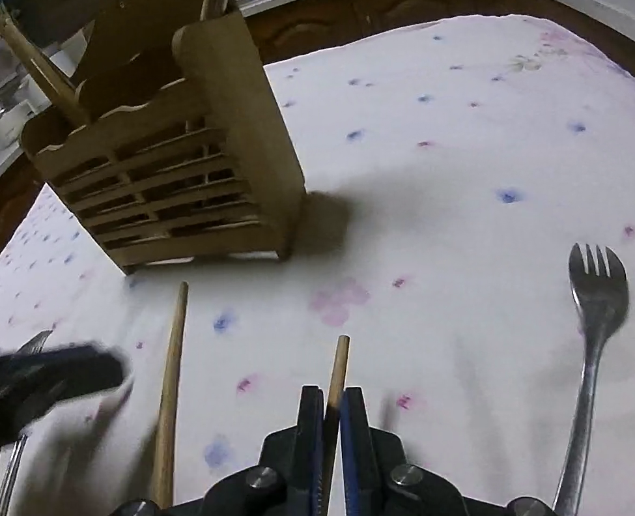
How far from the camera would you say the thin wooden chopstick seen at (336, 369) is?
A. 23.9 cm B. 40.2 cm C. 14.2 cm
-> C
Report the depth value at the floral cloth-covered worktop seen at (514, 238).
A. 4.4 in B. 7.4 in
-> B
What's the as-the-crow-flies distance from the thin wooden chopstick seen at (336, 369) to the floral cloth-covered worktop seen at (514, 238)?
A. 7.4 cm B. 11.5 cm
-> B
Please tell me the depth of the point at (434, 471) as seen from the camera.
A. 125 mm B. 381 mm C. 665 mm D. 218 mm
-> A
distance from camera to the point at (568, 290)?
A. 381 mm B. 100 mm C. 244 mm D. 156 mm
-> D
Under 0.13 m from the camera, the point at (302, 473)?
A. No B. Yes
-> B
